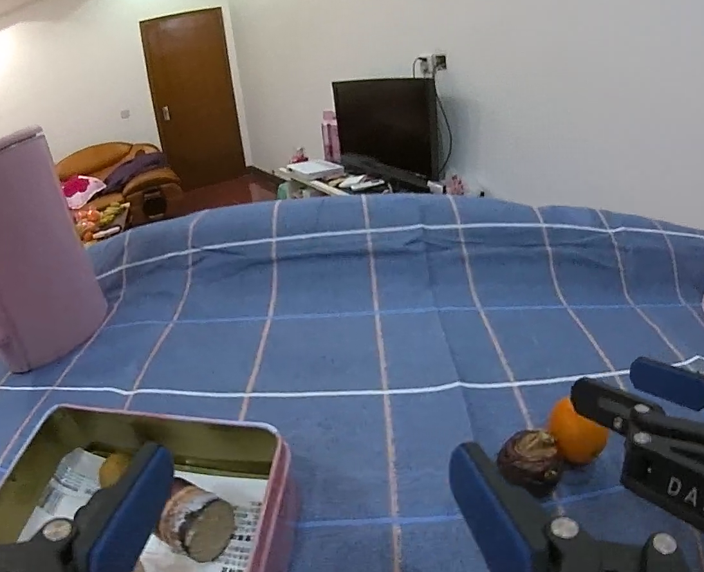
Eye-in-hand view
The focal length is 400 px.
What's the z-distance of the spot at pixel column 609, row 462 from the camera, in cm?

~18.0 cm

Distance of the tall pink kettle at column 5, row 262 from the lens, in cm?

~23.9 cm

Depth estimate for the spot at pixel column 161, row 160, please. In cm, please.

~313.8 cm

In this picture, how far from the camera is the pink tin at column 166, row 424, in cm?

~17.2 cm

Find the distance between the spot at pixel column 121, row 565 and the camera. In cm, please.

~5.9 cm

